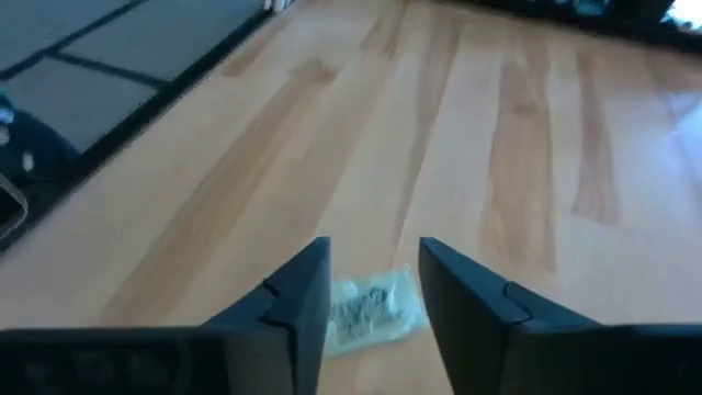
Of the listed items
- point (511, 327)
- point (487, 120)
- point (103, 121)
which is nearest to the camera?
point (511, 327)

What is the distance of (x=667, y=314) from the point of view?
18.4 cm

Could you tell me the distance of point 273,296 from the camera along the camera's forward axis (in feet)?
0.222

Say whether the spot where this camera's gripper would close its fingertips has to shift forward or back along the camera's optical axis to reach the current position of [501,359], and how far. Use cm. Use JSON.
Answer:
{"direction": "back", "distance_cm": 4.6}

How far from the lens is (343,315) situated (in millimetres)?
170

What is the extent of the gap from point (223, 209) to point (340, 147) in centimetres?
8.8

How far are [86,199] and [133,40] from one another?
0.618ft

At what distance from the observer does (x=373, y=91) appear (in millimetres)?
293

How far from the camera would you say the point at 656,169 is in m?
0.256

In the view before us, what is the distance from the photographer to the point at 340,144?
25.0 centimetres

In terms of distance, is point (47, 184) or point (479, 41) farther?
point (479, 41)

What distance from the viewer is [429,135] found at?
263mm

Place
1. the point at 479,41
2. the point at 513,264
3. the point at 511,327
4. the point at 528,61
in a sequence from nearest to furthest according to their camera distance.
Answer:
1. the point at 511,327
2. the point at 513,264
3. the point at 528,61
4. the point at 479,41

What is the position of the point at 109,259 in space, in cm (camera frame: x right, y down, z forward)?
(-12.2, 3.3, 18.1)

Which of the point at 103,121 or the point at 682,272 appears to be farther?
the point at 103,121

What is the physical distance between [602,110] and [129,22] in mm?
438

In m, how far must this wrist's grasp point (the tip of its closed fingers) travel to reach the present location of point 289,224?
0.104

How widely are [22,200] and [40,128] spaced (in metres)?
0.069

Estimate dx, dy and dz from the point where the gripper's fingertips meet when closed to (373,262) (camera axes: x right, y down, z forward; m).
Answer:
(0.003, 0.017, 0.082)

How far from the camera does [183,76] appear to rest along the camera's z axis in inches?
11.37

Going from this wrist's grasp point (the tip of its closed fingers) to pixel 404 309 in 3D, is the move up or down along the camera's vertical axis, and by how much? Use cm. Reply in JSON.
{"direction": "down", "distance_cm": 3.7}

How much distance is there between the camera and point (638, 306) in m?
0.186

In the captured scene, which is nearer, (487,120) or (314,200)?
(314,200)

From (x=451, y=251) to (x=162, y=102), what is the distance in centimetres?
25.2

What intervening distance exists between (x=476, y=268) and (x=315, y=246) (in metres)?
0.041

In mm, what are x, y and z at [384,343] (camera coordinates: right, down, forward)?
(17, 68, 164)

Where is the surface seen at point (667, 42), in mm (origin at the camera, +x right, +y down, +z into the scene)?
(339, -163, 376)
